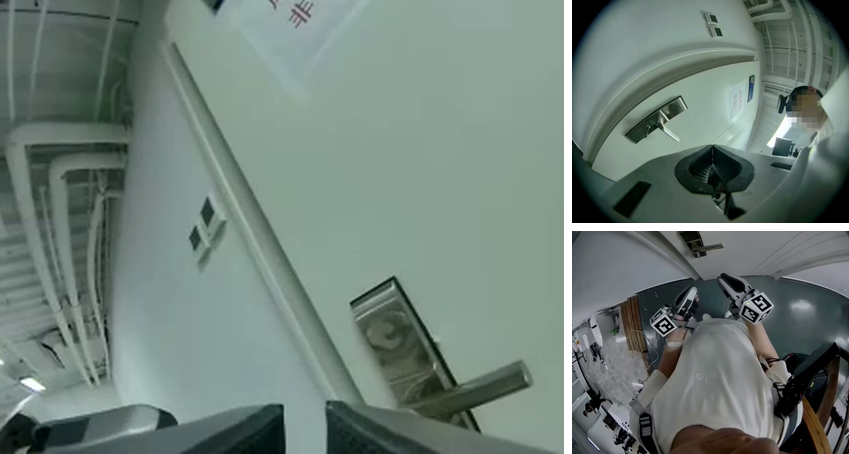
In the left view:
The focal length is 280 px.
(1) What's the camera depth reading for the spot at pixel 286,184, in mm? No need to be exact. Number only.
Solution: 429
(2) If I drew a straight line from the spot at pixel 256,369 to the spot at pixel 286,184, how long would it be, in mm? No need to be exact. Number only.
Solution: 458
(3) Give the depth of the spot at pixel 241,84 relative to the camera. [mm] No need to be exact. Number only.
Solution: 479
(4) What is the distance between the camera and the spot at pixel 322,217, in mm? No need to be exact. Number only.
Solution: 377
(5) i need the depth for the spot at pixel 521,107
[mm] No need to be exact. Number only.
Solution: 194
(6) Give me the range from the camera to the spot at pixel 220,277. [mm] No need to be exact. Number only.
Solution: 717
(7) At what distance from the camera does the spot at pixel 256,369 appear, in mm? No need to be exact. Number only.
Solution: 636
